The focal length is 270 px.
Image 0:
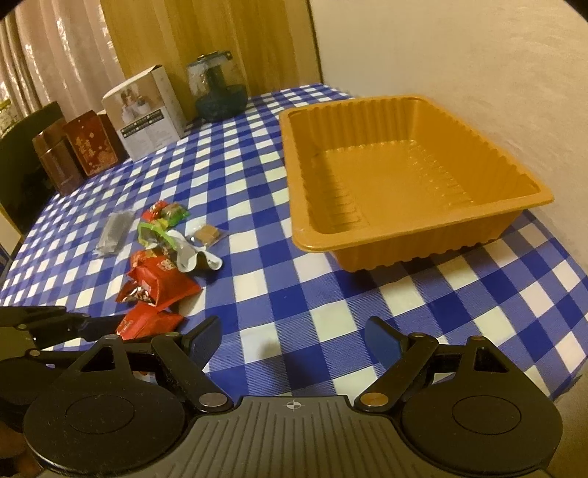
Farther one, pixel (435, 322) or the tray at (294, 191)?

tray at (294, 191)

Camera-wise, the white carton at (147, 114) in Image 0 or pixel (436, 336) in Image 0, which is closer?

pixel (436, 336) in Image 0

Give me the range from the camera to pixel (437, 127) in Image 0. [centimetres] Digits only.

28.9

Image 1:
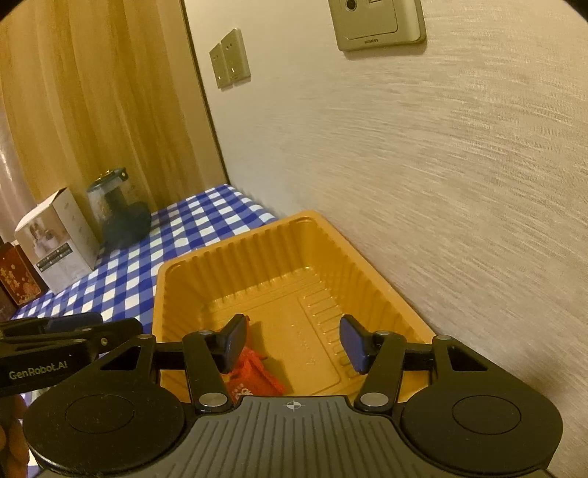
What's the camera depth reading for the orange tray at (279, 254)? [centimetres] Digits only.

35.0

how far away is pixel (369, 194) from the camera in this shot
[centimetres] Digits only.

25.3

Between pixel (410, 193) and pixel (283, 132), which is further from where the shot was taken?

pixel (283, 132)

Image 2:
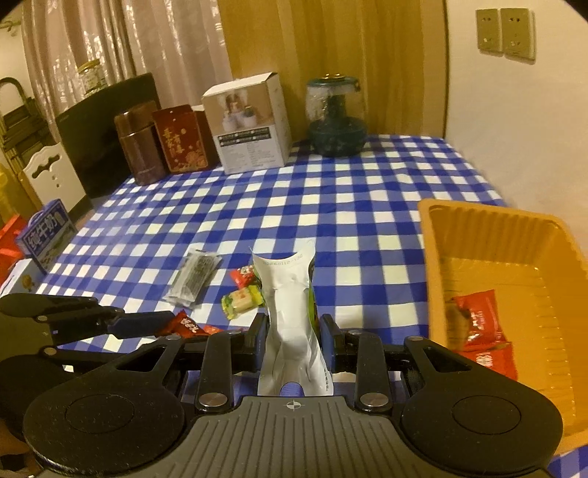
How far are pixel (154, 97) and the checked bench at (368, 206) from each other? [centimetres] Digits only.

94.3

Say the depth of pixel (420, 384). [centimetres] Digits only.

6.2

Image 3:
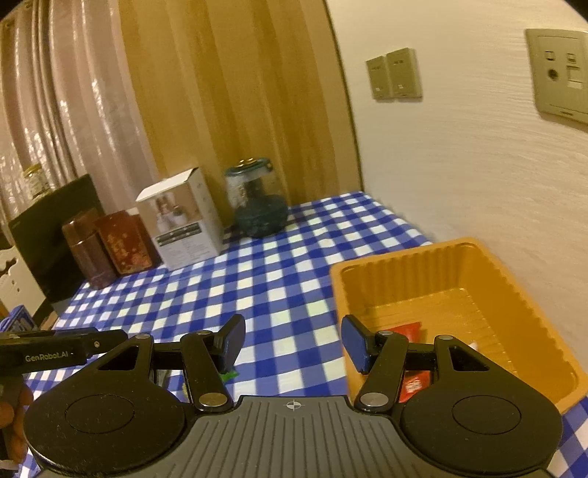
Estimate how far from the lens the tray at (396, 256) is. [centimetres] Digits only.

33.8

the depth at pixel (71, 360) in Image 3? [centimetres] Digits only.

13.7

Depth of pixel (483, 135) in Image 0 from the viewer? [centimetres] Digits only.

21.7

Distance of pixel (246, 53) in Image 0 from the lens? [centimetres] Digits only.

56.2

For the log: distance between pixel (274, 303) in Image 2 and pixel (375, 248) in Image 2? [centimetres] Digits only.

22.1

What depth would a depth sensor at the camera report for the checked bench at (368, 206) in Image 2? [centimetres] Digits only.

40.0

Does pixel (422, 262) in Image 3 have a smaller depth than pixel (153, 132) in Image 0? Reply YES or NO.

YES

